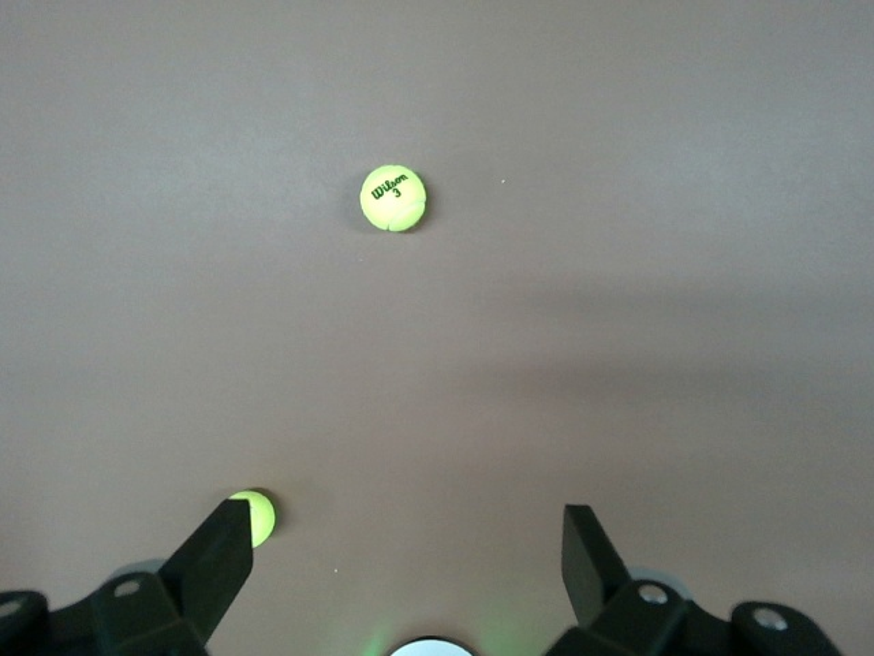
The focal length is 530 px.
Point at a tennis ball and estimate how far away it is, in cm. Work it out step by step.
Location: (392, 190)
Edges: (361, 198), (425, 198)
Size in the image = 425 - 361 = 64 px
Physical size ≈ 6.6 cm
Distance = focal length * physical size / size in the image = 530 * 6.6 / 64 = 54.7 cm
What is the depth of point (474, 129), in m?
0.580
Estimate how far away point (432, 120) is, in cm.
57.8
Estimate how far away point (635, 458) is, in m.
0.658
